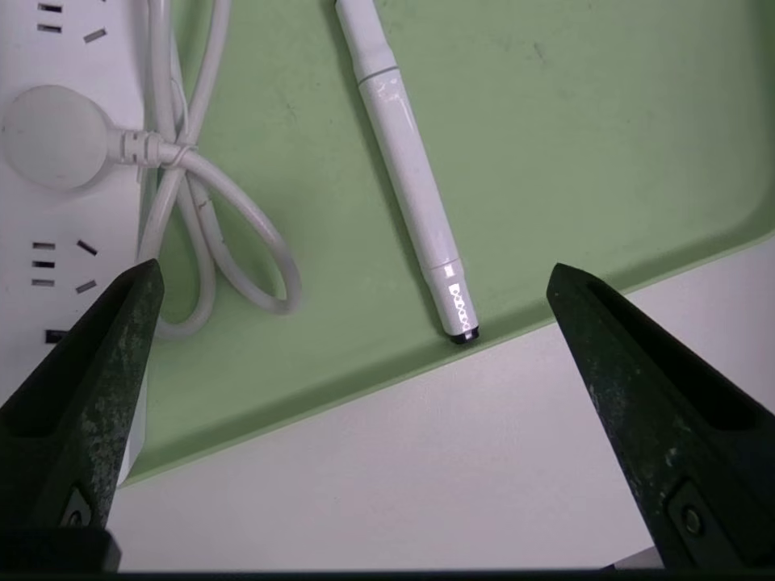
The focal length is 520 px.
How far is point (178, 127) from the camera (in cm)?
17.6
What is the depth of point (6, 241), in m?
0.175
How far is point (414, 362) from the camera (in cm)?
23.2
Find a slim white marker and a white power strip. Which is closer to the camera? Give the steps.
Slim white marker: pixel (412, 185), depth ≈ 21.0 cm
White power strip: pixel (57, 202), depth ≈ 17.5 cm
Comparison: 17.5 < 21.0
Closer: white power strip
